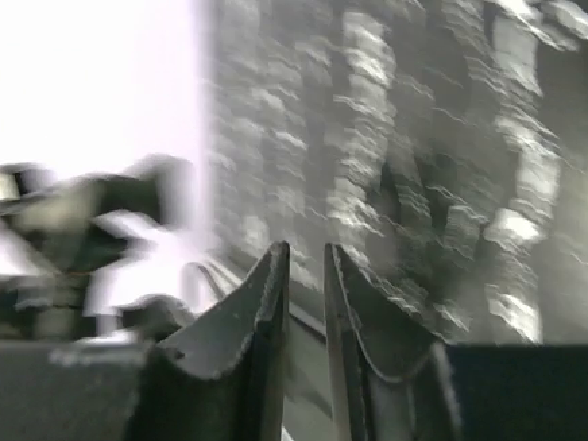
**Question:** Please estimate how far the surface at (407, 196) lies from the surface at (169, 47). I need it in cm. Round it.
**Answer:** They're about 67 centimeters apart.

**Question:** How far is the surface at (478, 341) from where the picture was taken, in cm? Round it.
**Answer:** 25 centimeters, roughly.

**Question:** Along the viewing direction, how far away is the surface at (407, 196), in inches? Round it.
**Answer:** Around 11 inches.

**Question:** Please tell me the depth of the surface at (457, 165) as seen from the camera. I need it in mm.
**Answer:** Somewhere near 247 millimeters.

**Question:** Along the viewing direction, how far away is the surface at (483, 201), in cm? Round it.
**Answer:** 23 centimeters or so.

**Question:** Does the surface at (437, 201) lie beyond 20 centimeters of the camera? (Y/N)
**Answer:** Y

